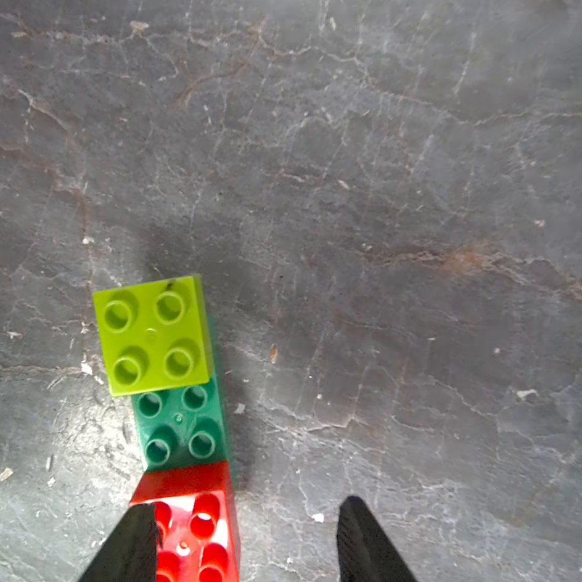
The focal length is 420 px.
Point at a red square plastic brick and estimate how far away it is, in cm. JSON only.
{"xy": [192, 499], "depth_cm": 13.2}
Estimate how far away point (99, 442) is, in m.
0.170
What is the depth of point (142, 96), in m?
0.162
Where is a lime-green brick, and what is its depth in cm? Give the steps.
Pixel: (155, 332)
Opposite edges: (101, 346), (208, 328)
Size in pixels = √((208 - 101)² + (346 - 328)²) = 109 px
Actual size ≈ 3.4 cm
Depth = focal length · actual size / size in pixels = 420 · 3.4 / 109 = 13.1 cm
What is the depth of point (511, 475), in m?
0.167
